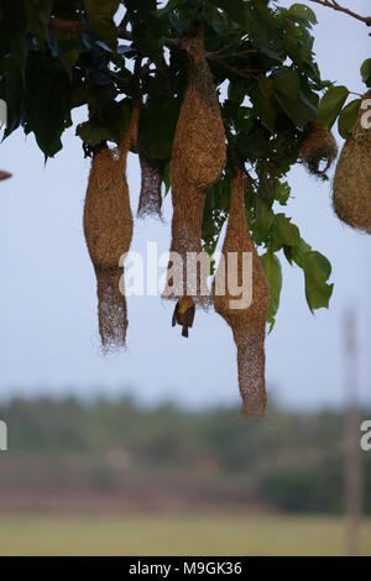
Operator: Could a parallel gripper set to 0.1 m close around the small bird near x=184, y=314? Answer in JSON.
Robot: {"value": true}
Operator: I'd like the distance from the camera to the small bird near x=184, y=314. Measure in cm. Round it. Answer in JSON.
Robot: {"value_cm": 417}
